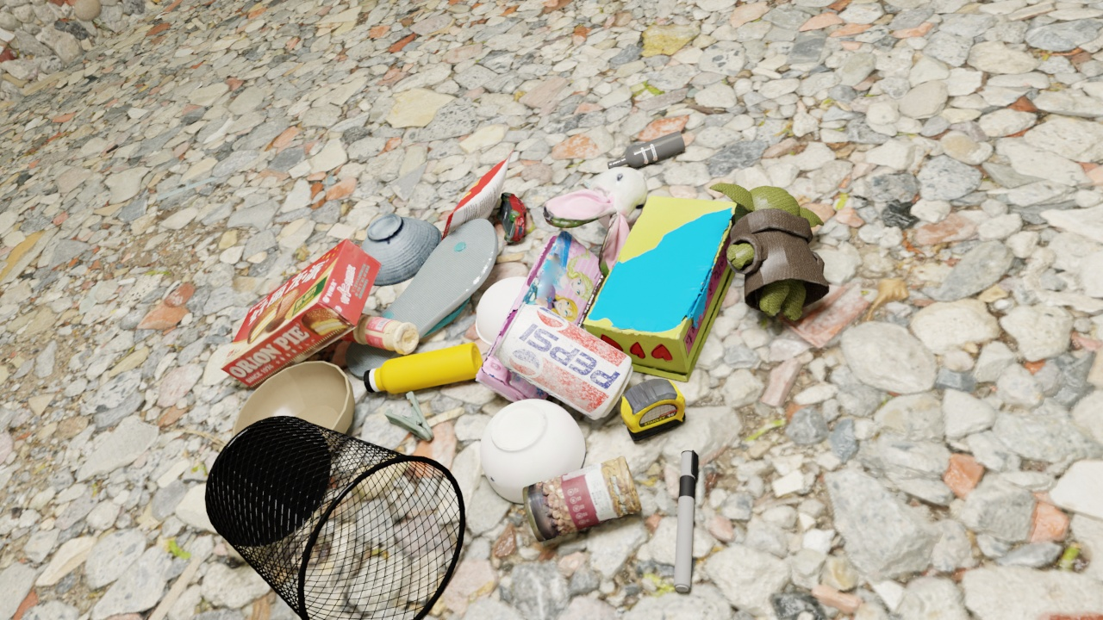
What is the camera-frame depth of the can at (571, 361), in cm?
84.8
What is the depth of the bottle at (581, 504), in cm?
77.1
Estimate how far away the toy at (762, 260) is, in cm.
87.6
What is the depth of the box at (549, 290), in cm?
94.1
